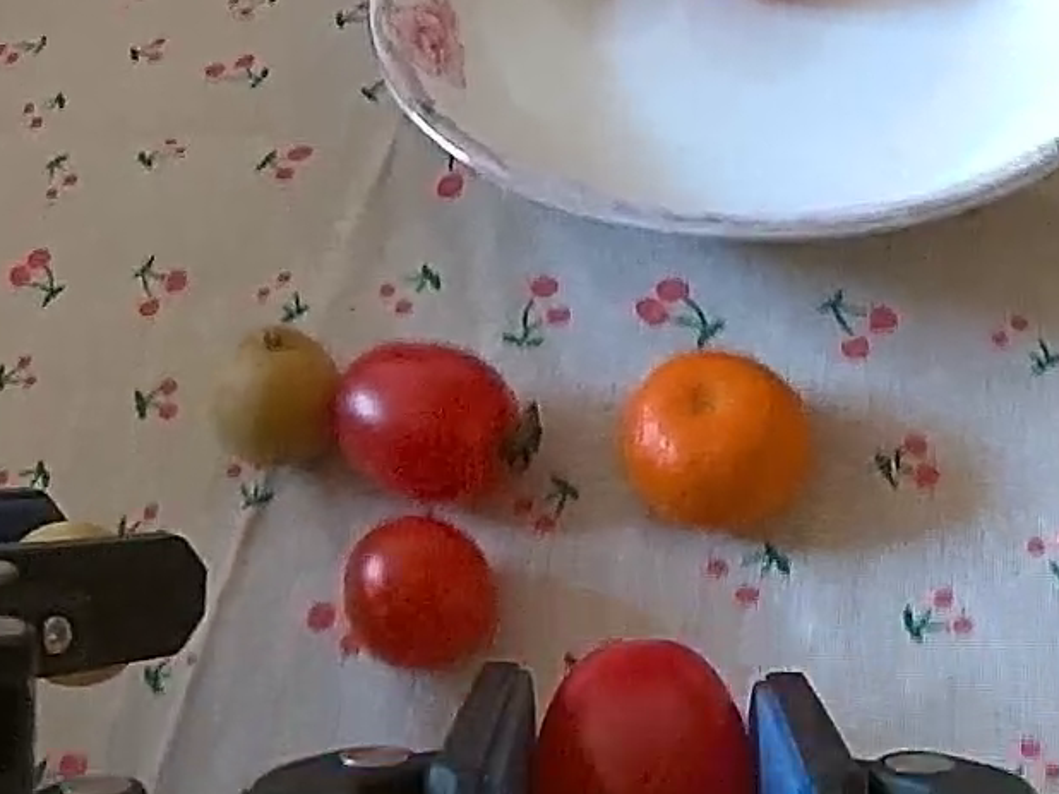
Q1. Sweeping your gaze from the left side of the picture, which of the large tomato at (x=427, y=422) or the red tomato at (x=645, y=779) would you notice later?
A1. the red tomato

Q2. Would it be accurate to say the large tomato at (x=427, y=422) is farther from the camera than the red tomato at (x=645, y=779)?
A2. yes

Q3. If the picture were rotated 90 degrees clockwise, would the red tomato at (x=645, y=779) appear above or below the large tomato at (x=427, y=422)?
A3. below

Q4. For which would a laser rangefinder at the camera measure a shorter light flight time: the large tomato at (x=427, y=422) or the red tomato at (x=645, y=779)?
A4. the red tomato

